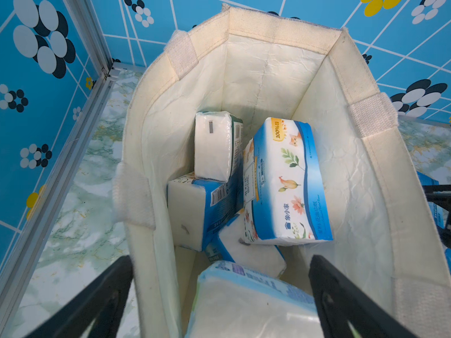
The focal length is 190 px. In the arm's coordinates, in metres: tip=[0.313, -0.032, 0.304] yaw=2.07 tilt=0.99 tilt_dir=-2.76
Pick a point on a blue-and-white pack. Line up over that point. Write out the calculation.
Blue-and-white pack: at (286, 218)
Where the gripper would land: (205, 268)
Error right in the picture ≈ 0.082 m
Error up in the picture ≈ 0.040 m
Picture right, in the arm's axes = (cos(yaw), sin(yaw)) = (cos(2.07), sin(2.07)) = (-0.479, 0.878)
Picture up, in the arm's axes = (-sin(yaw), cos(yaw)) = (-0.878, -0.479)
Move = error right × picture right + error up × picture up = 0.082 × (-0.479, 0.878) + 0.040 × (-0.878, -0.479) = (-0.074, 0.053) m
Target = tip + move = (0.313, -0.032) + (-0.074, 0.053) = (0.239, 0.021) m
Length of the move = √((-0.074)² + 0.053²) = 0.091 m
Lined up already (within 0.02 m)? 0.091 ≥ 0.02, so no
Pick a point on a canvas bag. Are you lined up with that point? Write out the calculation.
Canvas bag: at (258, 65)
Where the gripper would land: (205, 268)
Error right in the picture ≈ 0.070 m
Error up in the picture ≈ 0.239 m
Picture right, in the arm's axes = (cos(yaw), sin(yaw)) = (cos(2.07), sin(2.07)) = (-0.479, 0.878)
Picture up, in the arm's axes = (-sin(yaw), cos(yaw)) = (-0.878, -0.479)
Move = error right × picture right + error up × picture up = 0.070 × (-0.479, 0.878) + 0.239 × (-0.878, -0.479) = (-0.243, -0.053) m
Target = tip + move = (0.313, -0.032) + (-0.243, -0.053) = (0.070, -0.085) m
Length of the move = √((-0.243)² + (-0.053)²) = 0.249 m
Lined up (within 0.02 m)? 0.249 ≥ 0.02, so no
